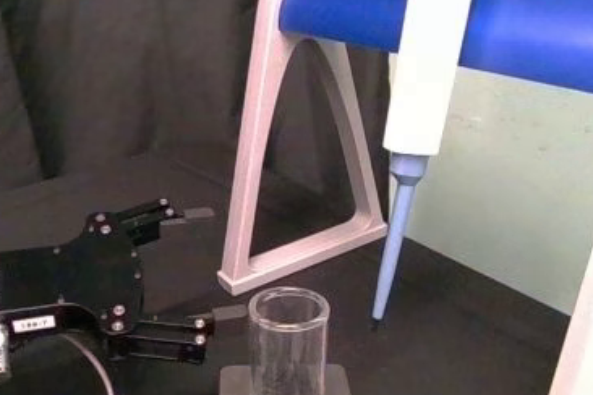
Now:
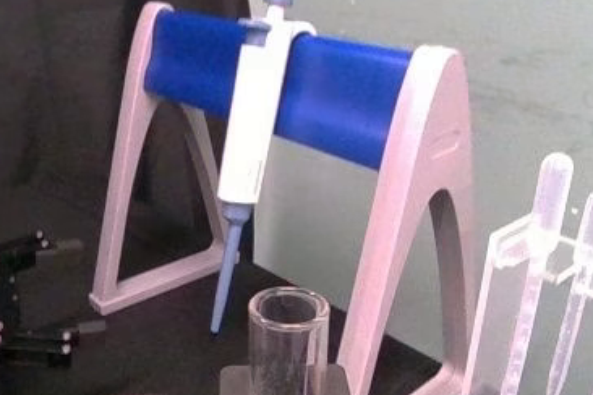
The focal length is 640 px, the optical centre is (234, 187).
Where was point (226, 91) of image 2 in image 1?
[388, 13]
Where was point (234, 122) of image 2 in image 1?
[405, 48]
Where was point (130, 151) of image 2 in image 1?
[263, 103]
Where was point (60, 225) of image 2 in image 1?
[184, 194]
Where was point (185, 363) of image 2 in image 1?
[334, 353]
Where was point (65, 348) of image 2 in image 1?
[199, 338]
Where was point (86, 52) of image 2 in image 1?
[204, 7]
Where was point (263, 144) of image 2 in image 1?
[447, 77]
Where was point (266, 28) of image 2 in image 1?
out of view
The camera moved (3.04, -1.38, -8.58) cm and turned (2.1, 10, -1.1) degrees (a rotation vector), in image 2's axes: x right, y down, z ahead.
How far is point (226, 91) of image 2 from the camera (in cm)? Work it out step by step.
In image 1: (388, 13)
Lens distortion: small
Corrected for the turn = (388, 13) rotated by (-2.1, -10, 1.1) degrees = (276, 44)
Disparity in x = 276 - 226 = 50 px
Pixels from centre = 276 - 234 = 42 px
Depth = (focal length × move right - pixels from centre × move ahead) / disparity = (640 × 3.04 - 42 × (-8.58)) / 50 = (1945.6 - (-360.36)) / 50 = 2305.96 / 50 = 46.1 cm
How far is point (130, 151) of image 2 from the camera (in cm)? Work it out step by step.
In image 1: (263, 103)
Lens distortion: small
Corrected for the turn = (263, 103) rotated by (-2.1, -10, 1.1) degrees = (152, 126)
Disparity in y = 126 - 151 = -25 px
Pixels from centre = 126 - 187 = -61 px
Depth = (focal length × move down - pixels from centre × move ahead) / disparity = (640 × (-1.38) - (-61) × (-8.58)) / (-25) = (-883.2 - 523.38) / (-25) = -1406.58 / (-25) = 56.3 cm
